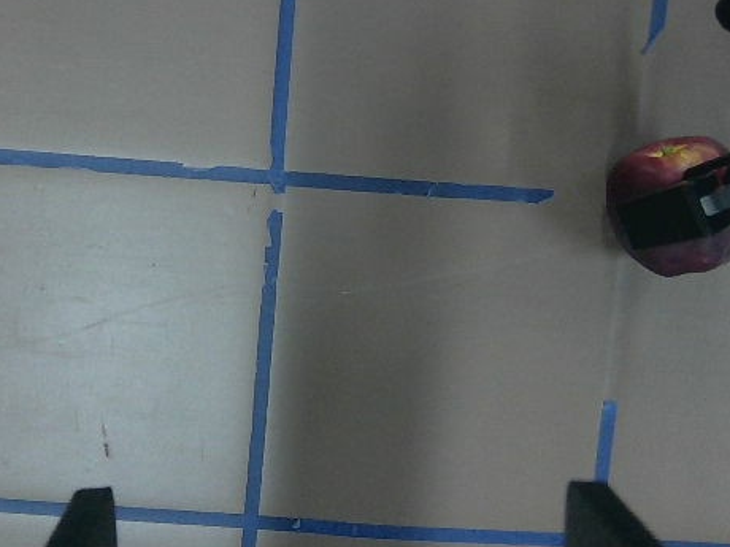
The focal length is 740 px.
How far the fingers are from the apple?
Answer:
about 36.2 cm
